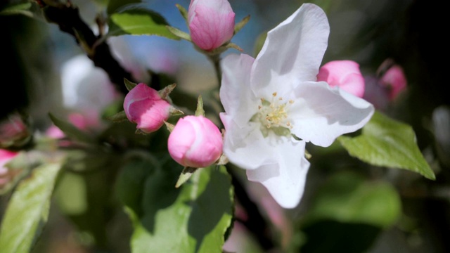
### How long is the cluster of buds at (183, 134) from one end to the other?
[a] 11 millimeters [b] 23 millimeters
b

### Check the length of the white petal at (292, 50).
21 millimeters

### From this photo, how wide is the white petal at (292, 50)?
13 millimeters

